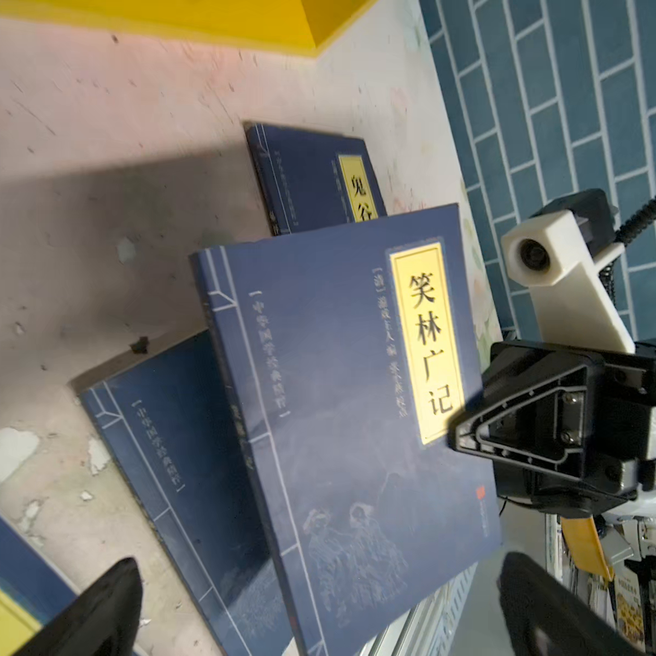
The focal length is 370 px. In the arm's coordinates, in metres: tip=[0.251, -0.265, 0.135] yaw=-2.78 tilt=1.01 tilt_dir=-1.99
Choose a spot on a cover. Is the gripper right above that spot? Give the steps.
Cover: at (339, 312)
Going straight down, the gripper lands at: (140, 500)
Gap right in the picture: about 0.045 m
Gap up in the picture: about 0.076 m
Picture right, in the arm's axes = (cos(yaw), sin(yaw)) = (cos(-2.78), sin(-2.78)) = (-0.935, -0.354)
Picture up, in the arm's axes = (-sin(yaw), cos(yaw)) = (0.354, -0.935)
Move = gap right * picture right + gap up * picture up = 0.045 * (-0.935, -0.354) + 0.076 * (0.354, -0.935) = (-0.015, -0.087) m
Target = tip + move = (0.251, -0.265) + (-0.015, -0.087) = (0.236, -0.352) m
Length of the move = sqrt((-0.015)^2 + (-0.087)^2) = 0.088 m
Lined up (within 0.02 m)? 0.088 >= 0.02, so no
